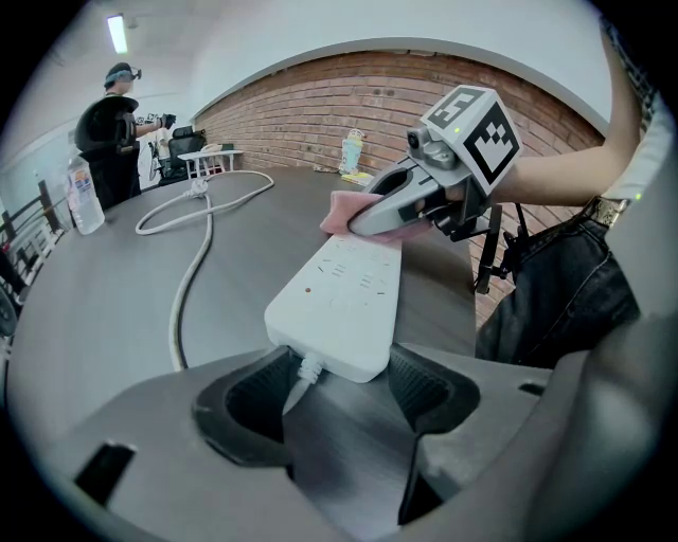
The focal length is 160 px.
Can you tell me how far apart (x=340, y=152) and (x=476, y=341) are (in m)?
0.993

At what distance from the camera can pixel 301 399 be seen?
8.3 centimetres

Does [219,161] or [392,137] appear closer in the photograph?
[392,137]

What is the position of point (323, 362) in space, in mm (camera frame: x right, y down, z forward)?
(-10, 59, 93)

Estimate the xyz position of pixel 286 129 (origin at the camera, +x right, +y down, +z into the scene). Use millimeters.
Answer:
(-377, -1016, 909)

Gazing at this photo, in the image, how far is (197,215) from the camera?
20.4 cm

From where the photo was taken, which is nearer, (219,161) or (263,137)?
(263,137)

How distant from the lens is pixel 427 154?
0.122m

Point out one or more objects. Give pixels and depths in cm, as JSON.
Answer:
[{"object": "cloth", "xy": [341, 210], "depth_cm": 16.6}]

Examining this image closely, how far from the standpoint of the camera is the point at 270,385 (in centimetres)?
6.4

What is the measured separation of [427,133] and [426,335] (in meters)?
0.197

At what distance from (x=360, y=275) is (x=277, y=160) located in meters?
1.400

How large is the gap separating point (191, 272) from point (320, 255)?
136mm

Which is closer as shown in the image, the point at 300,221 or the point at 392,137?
the point at 300,221

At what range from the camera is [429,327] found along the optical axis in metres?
0.143

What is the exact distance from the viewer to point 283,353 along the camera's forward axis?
0.255 ft

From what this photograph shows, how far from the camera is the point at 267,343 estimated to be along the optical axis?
0.107 meters

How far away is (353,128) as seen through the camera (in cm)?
67.8
